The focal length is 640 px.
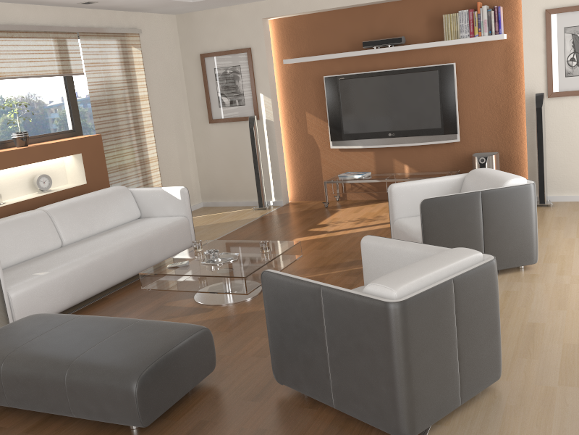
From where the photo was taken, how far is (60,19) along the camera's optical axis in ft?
21.4

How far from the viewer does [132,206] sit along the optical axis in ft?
21.1

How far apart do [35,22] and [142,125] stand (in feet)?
5.70

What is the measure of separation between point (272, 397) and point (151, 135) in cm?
511

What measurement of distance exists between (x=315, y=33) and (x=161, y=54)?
192cm

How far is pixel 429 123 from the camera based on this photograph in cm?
731

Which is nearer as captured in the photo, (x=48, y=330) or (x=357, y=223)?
(x=48, y=330)

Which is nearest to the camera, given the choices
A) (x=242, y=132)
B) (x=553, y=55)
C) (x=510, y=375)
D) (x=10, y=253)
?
(x=510, y=375)

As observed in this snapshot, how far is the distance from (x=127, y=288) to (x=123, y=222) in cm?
102

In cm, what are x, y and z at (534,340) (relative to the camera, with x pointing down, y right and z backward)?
(69, 138, -357)

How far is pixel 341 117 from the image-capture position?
776cm

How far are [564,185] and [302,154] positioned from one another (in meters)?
3.18

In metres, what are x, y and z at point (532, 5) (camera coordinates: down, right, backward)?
(-2.16, 2.48, -6.40)

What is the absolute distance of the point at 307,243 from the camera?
6.23 meters

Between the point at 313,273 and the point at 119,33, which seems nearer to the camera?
the point at 313,273

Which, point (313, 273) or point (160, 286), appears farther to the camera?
point (313, 273)

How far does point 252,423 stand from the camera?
3080 millimetres

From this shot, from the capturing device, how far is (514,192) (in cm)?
455

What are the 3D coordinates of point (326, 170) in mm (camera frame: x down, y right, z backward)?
(-592, 474, -8113)

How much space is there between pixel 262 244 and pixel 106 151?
296 cm

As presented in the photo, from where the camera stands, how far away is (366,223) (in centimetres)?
674

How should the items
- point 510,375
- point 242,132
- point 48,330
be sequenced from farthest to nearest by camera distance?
point 242,132 → point 48,330 → point 510,375

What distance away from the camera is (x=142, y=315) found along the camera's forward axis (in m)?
4.77
